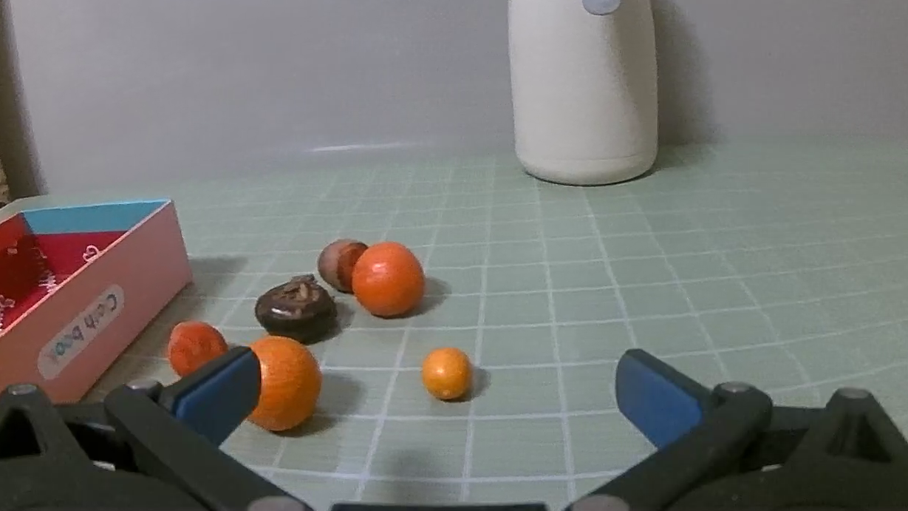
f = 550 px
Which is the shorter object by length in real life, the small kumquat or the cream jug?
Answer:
the small kumquat
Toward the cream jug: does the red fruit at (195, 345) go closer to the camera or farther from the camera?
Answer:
farther
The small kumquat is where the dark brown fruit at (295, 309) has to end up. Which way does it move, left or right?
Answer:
right
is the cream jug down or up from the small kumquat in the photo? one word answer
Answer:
up
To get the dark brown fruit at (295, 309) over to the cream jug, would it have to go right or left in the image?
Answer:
right
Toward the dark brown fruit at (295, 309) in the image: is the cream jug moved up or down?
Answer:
down
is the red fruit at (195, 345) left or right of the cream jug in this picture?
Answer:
left
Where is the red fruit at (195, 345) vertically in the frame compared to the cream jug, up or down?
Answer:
down
